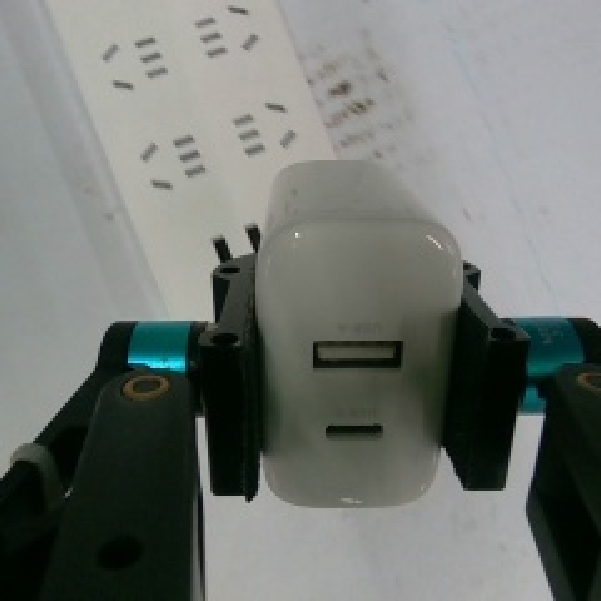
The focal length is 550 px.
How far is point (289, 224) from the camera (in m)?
0.085
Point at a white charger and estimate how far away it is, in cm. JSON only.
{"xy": [359, 281], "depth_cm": 8.6}
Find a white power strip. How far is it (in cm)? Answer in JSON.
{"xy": [194, 86], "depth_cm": 21.6}
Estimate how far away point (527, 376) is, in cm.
8.7
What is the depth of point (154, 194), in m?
0.214
